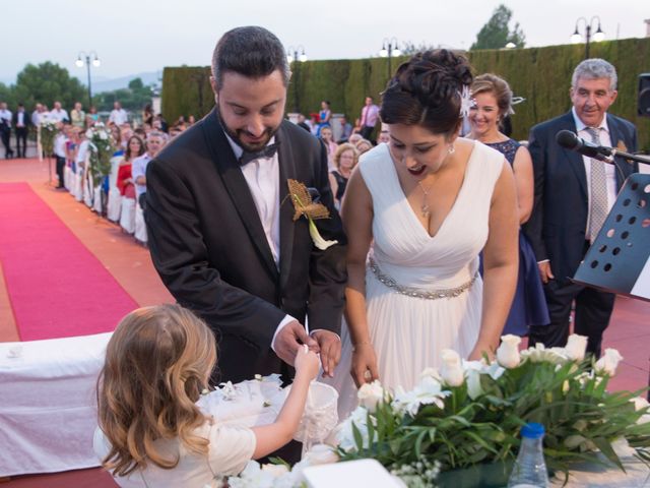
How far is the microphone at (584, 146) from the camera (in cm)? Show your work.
Edges: (556, 135), (613, 158)
Real size parallel to the image plane ≈ 22.8 cm
Apparent size = √((613 - 556)² + (158 - 135)²) = 61 px
Focal length ≈ 740 px
Distance from the camera = focal length × real size / apparent size = 740 × 22.8 / 61 = 276.6 cm
